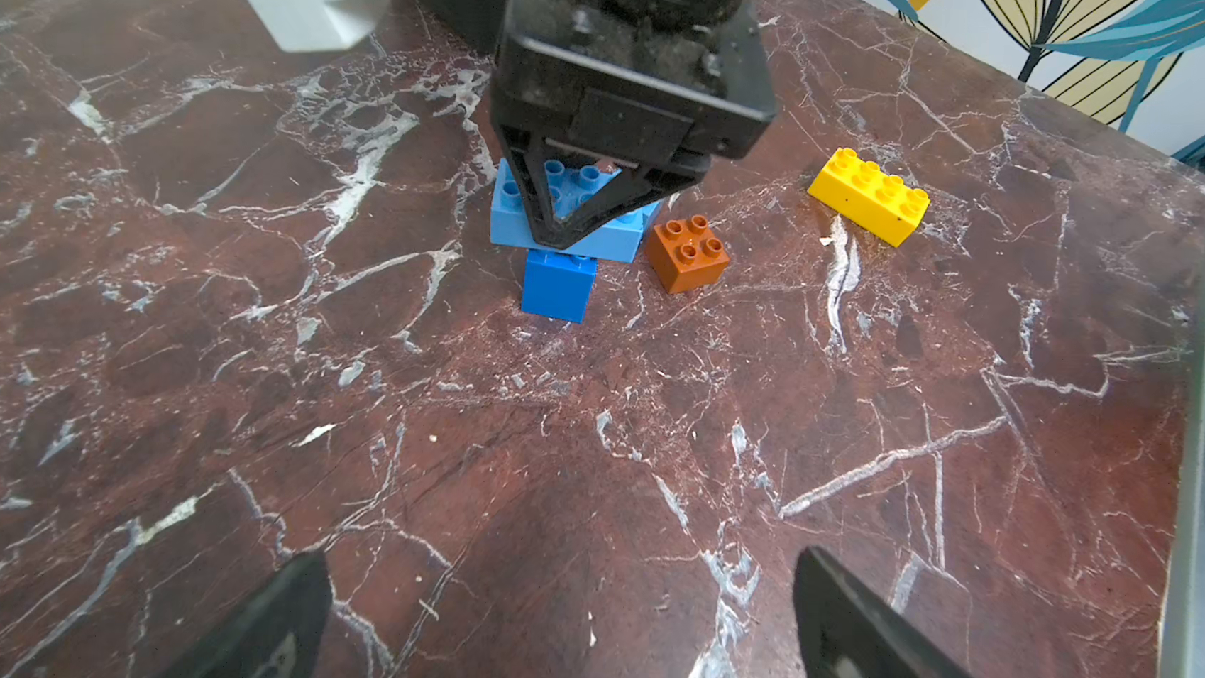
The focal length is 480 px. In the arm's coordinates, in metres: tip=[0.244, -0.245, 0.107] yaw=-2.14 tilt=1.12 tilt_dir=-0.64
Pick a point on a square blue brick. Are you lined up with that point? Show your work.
Square blue brick: at (559, 285)
Going straight down, the gripper lands at: (518, 616)
Error right in the picture ≈ 0.011 m
Error up in the picture ≈ 0.120 m
Picture right, in the arm's axes = (cos(yaw), sin(yaw)) = (cos(-2.14), sin(-2.14)) = (-0.539, -0.842)
Picture up, in the arm's axes = (-sin(yaw), cos(yaw)) = (0.842, -0.539)
Move = error right * picture right + error up * picture up = 0.011 * (-0.539, -0.842) + 0.120 * (0.842, -0.539) = (0.095, -0.074) m
New position = tip + move = (0.244, -0.245) + (0.095, -0.074) = (0.339, -0.319) m
Distance to move = sqrt(0.095^2 + (-0.074)^2) = 0.120 m
Lined up (within 0.02 m)? 0.120 >= 0.02, so no
